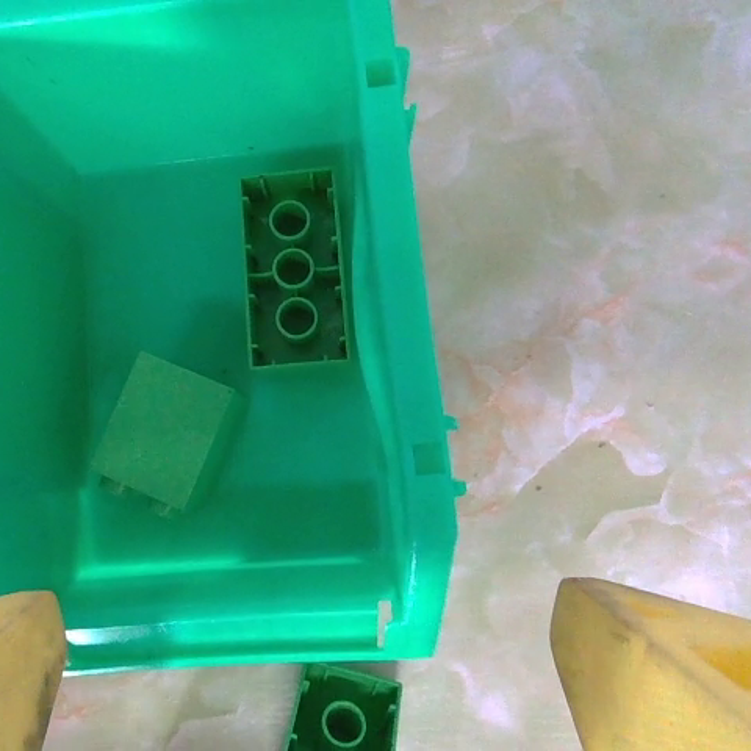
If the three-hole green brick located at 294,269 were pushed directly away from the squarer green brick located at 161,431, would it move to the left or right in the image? Right.
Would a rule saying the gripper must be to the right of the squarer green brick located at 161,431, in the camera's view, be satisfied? Yes.
